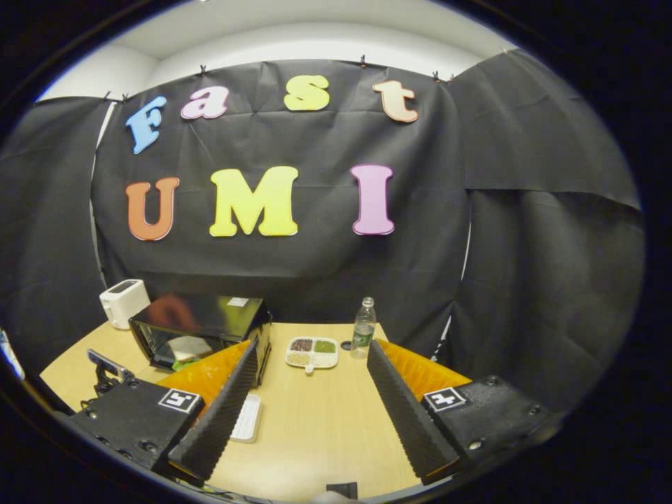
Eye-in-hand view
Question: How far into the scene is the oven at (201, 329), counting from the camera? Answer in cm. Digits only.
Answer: 39.6

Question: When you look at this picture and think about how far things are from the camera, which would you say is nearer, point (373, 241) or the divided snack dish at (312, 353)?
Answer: divided snack dish at (312, 353)

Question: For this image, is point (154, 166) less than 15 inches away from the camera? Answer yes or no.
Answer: no

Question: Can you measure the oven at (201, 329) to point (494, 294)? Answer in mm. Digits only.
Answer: 926

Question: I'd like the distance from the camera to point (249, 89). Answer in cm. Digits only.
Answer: 66.6

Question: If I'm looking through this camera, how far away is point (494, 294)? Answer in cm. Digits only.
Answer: 67.5

